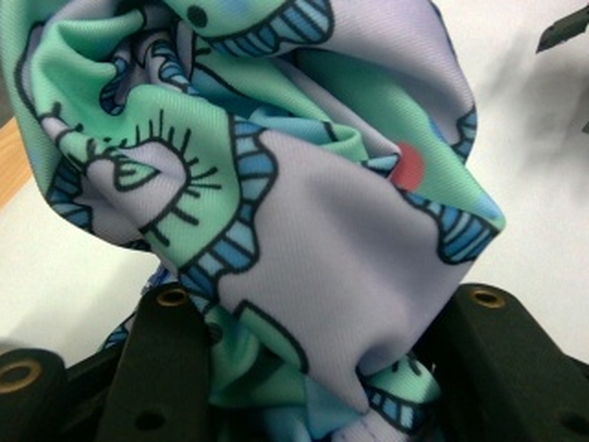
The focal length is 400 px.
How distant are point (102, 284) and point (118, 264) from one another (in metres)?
0.021

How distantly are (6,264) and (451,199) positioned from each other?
1.258ft

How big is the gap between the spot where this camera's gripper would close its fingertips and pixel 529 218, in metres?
0.320

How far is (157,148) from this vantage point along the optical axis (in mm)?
64

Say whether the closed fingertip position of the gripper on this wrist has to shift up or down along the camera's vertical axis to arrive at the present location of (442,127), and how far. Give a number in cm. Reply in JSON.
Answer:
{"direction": "up", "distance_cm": 2.4}

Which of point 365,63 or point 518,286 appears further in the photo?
point 518,286

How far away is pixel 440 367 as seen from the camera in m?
0.076

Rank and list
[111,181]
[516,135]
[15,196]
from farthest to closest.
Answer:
[516,135] → [15,196] → [111,181]

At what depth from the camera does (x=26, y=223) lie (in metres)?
0.348

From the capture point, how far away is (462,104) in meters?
0.070

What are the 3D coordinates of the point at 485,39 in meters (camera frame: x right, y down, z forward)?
(0.211, -0.202, 0.457)

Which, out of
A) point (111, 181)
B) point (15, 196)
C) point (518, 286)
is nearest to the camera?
point (111, 181)

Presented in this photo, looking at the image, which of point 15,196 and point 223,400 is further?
point 15,196

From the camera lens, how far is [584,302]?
0.329 metres

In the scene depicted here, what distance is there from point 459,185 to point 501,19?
1.669 feet

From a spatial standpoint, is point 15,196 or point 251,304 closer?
point 251,304

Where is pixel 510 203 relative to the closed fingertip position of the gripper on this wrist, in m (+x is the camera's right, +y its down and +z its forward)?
(0.190, -0.023, 0.253)

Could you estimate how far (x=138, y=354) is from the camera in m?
0.063

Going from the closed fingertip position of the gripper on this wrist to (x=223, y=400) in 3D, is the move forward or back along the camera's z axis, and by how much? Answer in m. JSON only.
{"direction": "back", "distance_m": 0.039}

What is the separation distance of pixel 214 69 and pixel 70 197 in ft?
0.120

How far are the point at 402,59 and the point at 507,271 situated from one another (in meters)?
0.322

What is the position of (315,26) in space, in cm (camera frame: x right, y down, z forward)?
(0.3, -2.9, 6.1)

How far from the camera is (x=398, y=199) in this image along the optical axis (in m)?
0.062

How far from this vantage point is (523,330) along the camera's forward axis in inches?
2.79

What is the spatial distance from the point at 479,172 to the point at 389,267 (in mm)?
355

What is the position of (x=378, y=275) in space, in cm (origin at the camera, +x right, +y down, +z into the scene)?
(1.3, 0.9, 6.6)

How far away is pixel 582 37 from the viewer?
460 millimetres
